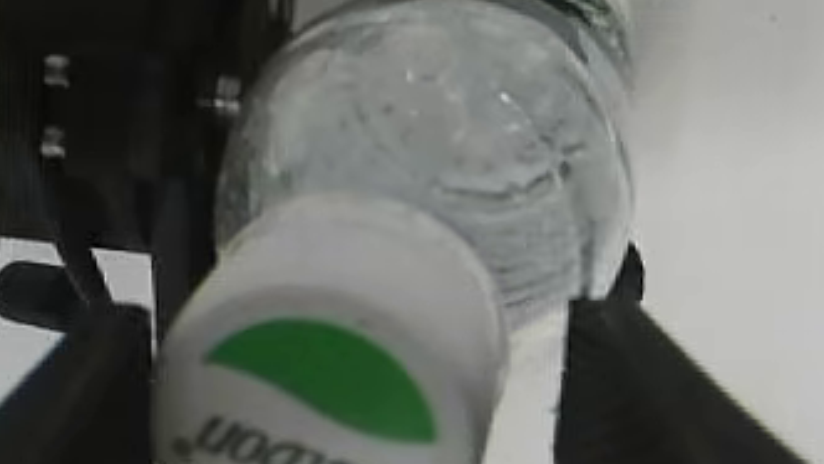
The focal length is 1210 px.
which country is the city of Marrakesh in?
Morocco

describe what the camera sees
A close-up of a rounded white item with printing on it and a clear, shiny object behind it, with black gripper fingers on either side.

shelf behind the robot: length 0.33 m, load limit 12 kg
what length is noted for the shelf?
The shelf's length is noted as 0.33 m.

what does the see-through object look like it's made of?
Clear plastic, most likely

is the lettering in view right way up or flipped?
The lettering looks upside down.

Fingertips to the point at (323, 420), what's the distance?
0.022 metres

